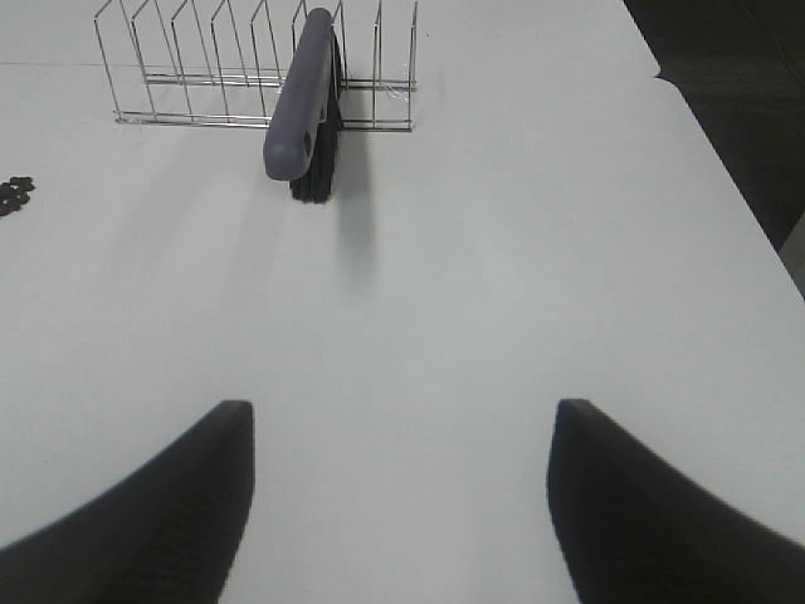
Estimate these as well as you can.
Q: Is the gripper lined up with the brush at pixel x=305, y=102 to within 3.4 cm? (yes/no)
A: No
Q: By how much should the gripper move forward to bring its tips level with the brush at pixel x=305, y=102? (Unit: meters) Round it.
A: Something like 0.35 m.
